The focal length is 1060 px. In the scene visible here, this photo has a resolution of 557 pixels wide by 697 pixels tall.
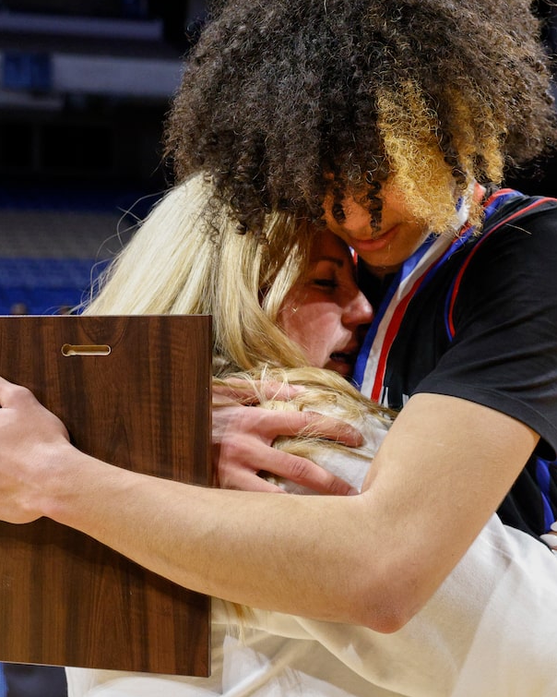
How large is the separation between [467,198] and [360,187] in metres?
0.14

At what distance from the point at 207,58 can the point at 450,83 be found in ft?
1.12

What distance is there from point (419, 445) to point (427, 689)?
0.28 metres

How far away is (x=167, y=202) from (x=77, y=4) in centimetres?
1269

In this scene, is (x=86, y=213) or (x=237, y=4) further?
(x=86, y=213)

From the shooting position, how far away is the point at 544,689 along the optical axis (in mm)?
1135

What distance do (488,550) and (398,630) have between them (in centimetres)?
14

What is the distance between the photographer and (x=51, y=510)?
3.74ft

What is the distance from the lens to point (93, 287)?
175 cm

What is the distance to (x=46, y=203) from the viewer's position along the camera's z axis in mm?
13754

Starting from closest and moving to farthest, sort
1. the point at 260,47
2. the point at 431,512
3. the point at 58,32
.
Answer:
the point at 431,512
the point at 260,47
the point at 58,32

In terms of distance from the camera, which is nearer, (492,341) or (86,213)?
(492,341)

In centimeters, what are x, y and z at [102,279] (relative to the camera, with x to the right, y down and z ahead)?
(-27, -11, 165)

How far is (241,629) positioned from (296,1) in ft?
2.38

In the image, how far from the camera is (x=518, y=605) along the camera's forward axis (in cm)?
112

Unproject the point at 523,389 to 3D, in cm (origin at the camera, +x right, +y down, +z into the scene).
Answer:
(25, 4, 108)

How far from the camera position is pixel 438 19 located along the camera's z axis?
3.84ft

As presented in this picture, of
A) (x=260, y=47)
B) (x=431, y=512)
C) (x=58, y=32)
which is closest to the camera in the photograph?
(x=431, y=512)

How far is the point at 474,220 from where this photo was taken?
1200mm

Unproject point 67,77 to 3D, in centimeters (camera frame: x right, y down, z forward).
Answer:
(-226, -291, 1140)

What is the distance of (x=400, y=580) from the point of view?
103 cm

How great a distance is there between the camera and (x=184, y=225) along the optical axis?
1.39m

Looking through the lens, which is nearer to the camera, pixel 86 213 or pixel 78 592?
pixel 78 592
